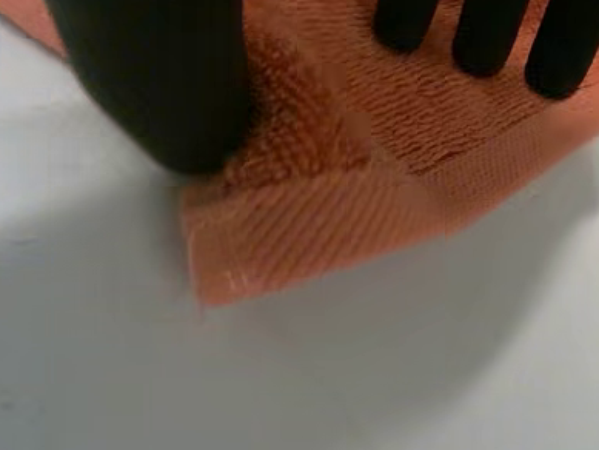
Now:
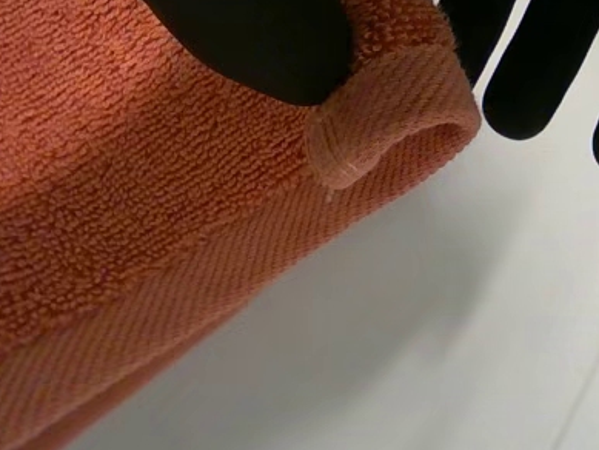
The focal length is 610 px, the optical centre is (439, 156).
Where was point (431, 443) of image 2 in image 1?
out of view
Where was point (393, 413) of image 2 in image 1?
out of view
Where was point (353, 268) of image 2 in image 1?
out of view
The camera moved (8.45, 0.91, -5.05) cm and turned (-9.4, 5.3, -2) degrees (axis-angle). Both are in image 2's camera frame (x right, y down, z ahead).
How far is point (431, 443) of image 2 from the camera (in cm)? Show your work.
Match in image 1: out of view, so can't triangulate
Estimated depth: about 18.5 cm
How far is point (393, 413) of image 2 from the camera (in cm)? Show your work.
Match in image 1: out of view, so can't triangulate
Estimated depth: about 18.2 cm
